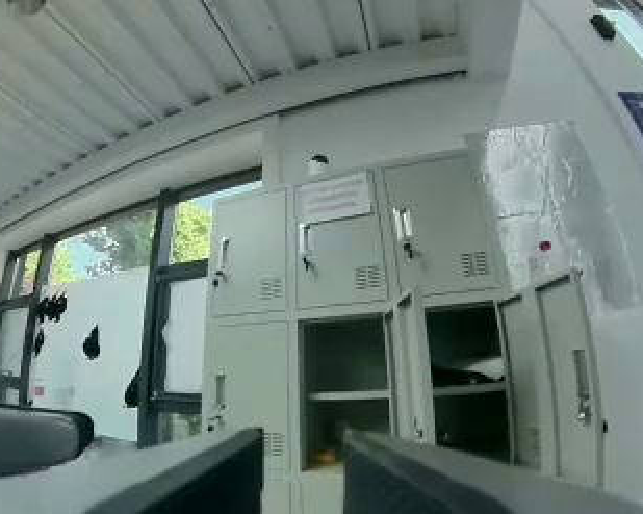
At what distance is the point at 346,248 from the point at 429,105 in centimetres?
112.1

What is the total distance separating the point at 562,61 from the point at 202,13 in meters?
1.98

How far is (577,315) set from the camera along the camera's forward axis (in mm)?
508

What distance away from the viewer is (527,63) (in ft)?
4.91

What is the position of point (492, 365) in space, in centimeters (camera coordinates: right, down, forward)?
(48.9, 30.0, 80.7)

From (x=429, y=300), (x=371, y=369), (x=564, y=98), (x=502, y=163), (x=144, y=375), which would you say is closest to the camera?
(x=429, y=300)

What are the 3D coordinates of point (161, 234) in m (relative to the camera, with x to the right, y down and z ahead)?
(-1.115, -0.172, 2.043)

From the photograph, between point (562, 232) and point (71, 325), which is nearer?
point (562, 232)

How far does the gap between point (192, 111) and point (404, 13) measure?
1380 millimetres

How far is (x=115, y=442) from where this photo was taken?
1648 millimetres

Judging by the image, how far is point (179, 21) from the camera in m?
1.33

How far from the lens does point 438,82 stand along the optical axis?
62.58 inches

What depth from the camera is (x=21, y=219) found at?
234.8 centimetres

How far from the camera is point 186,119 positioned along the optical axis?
1.85 meters

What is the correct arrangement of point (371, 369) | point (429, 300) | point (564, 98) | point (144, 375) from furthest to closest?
point (144, 375), point (564, 98), point (371, 369), point (429, 300)

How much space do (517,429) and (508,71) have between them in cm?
172.6

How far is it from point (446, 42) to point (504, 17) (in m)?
0.40

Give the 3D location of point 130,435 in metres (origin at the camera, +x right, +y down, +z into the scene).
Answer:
(-1.234, 1.150, 1.640)

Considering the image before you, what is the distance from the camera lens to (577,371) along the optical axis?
0.49 metres

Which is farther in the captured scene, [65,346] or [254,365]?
[65,346]

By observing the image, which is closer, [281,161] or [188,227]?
[281,161]

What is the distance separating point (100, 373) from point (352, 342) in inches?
74.20

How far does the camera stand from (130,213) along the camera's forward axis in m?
2.28
